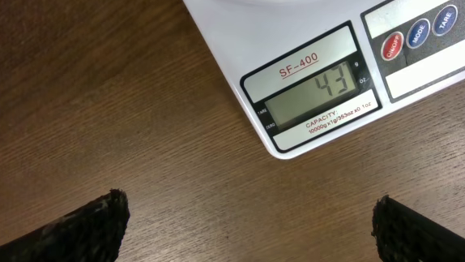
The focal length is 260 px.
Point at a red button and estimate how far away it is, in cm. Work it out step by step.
Location: (393, 44)
Edges: (385, 60), (399, 32)
Size in pixels = sqrt((399 - 385)**2 + (60 - 32)**2) = 31 px
Actual size ~ 1.6 cm
Depth = focal length * actual size / size in pixels = 260 * 1.6 / 31 = 13.4 cm
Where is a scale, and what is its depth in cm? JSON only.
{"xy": [339, 43], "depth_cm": 14.3}
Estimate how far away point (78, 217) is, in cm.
7.2
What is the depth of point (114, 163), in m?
0.19
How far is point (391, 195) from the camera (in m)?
0.19
